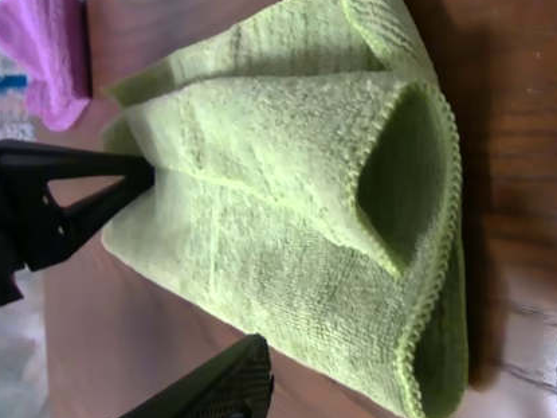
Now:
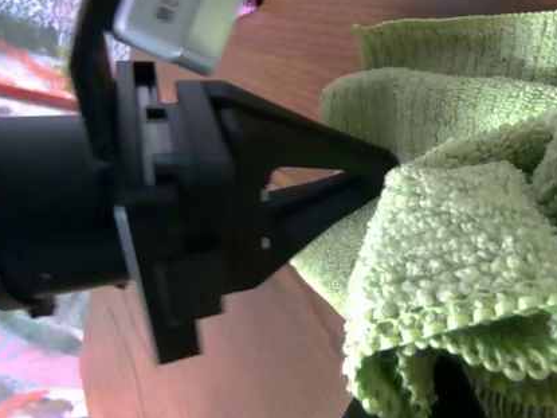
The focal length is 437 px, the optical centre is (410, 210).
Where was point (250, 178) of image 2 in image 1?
[16, 187]
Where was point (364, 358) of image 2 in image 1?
moved
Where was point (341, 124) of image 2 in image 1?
[112, 153]
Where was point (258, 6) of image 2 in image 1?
[90, 97]
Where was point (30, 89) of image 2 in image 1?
out of view
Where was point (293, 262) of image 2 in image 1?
[110, 254]
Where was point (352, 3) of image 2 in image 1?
[123, 77]
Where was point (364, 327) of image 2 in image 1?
moved
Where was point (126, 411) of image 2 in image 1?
out of view
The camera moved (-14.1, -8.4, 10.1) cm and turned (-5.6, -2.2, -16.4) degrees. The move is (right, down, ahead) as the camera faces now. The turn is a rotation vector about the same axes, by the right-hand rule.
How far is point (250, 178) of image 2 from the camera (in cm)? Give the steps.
Match in image 1: (16, 187)
Lens distortion: too large to triangulate
Depth by eye ≈ 13.9 cm
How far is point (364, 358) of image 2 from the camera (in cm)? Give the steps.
Match in image 1: it moved, so can't triangulate
Depth by eye ≈ 6.5 cm
